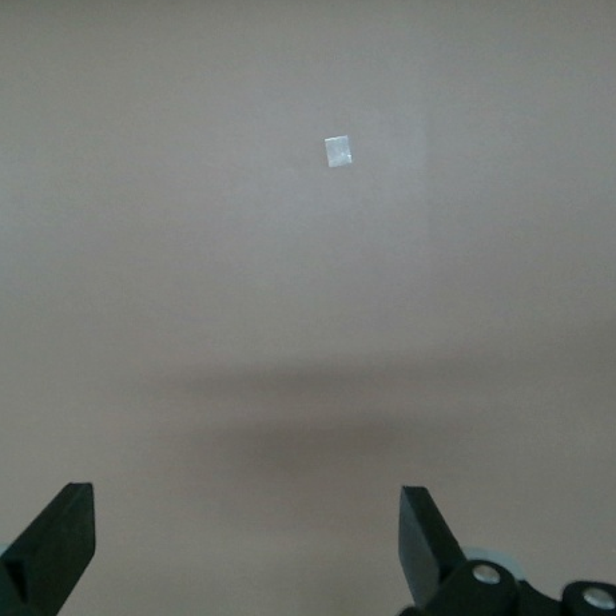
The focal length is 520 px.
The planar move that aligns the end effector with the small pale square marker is 0.069 m to the right and 0.193 m up.
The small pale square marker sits 0.545 m from the camera.
